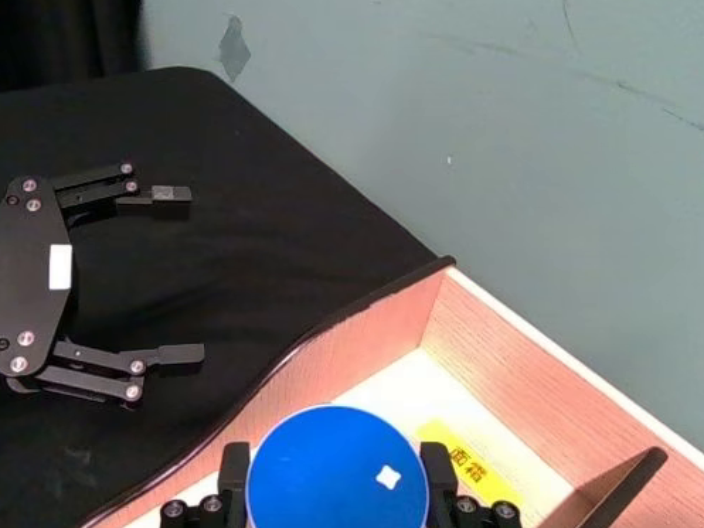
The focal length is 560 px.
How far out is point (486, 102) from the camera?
0.409m

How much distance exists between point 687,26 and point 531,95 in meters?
0.096

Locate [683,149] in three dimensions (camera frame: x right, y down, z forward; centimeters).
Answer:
(18.0, -6.2, 32.0)

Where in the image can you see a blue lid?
[336, 493]

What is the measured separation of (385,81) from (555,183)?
17.5cm

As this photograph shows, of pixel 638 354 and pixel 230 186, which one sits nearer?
pixel 638 354

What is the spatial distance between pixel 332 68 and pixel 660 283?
0.337m

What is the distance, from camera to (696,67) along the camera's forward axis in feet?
0.996

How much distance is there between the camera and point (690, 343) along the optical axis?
34.9 cm

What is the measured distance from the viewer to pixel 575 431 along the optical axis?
0.742ft

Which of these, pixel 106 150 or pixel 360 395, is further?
pixel 106 150

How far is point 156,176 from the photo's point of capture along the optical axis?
518 millimetres

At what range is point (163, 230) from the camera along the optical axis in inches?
18.09

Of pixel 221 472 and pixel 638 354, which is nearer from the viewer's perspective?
pixel 221 472

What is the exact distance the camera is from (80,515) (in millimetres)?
272

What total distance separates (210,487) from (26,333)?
9.2cm

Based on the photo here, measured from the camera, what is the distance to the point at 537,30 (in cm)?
36.3

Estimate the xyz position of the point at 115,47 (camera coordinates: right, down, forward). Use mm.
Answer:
(-340, -312, 788)
